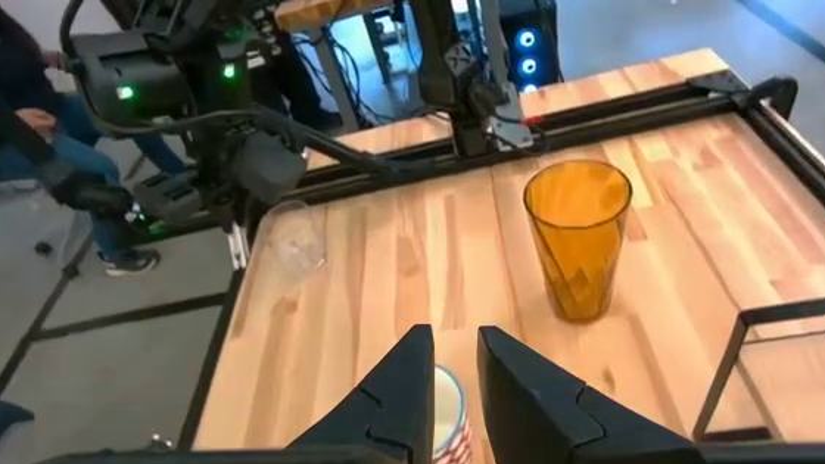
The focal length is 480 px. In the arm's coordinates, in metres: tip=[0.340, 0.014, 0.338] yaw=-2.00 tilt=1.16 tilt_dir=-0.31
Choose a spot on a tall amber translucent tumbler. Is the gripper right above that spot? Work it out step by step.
Tall amber translucent tumbler: pixel (578, 193)
Spot straight below the gripper: below the picture
Error right in the picture ≈ 0.087 m
Error up in the picture ≈ 0.306 m
Picture right, in the arm's axes = (cos(yaw), sin(yaw)) = (cos(-2.00), sin(-2.00)) = (-0.416, -0.909)
Picture up, in the arm's axes = (-sin(yaw), cos(yaw)) = (0.909, -0.416)
Move = error right * picture right + error up * picture up = 0.087 * (-0.416, -0.909) + 0.306 * (0.909, -0.416) = (0.242, -0.206) m
New position = tip + move = (0.340, 0.014) + (0.242, -0.206) = (0.582, -0.192) m
Distance to move = sqrt(0.242^2 + (-0.206)^2) = 0.318 m
Lined up (within 0.02 m)? 0.318 >= 0.02, so no
